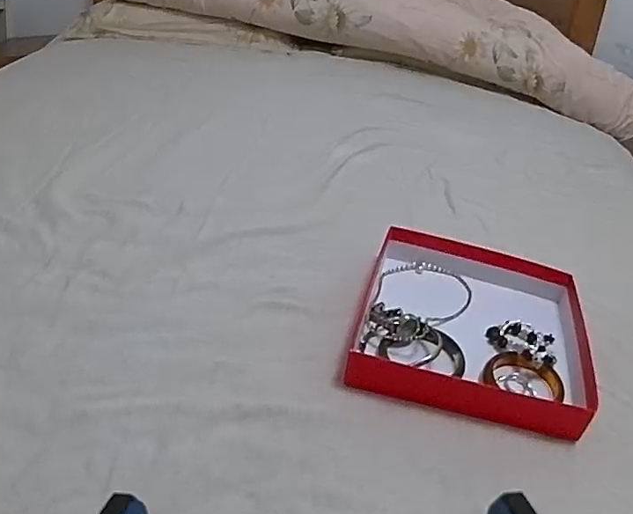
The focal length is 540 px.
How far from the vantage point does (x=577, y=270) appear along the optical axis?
631 mm

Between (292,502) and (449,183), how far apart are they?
1.890 ft

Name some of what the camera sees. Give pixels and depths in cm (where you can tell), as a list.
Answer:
- thin silver necklace [424, 289]
- black-and-white beaded bracelet [521, 338]
- bed [114, 325]: 43.6 cm
- red tray [467, 397]: 38.6 cm

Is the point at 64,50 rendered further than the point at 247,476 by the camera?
Yes

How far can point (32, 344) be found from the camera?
1.326ft

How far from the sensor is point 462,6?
147.8cm

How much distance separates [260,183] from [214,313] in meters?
0.27

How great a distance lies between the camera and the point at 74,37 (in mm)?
1498

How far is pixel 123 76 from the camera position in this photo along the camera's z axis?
110.7cm

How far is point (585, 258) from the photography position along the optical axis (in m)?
0.66

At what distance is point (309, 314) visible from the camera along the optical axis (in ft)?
1.57

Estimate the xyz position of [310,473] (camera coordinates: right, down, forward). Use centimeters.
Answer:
(-0.4, 14.3, 33.7)

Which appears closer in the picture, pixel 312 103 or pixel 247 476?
pixel 247 476

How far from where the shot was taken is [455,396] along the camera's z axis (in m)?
0.39

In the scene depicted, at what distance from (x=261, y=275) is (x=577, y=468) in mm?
335

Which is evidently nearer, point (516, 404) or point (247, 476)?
point (247, 476)

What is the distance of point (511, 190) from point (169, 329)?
58.8 centimetres

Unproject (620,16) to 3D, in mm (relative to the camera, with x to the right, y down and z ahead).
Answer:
(1098, -946, 1637)
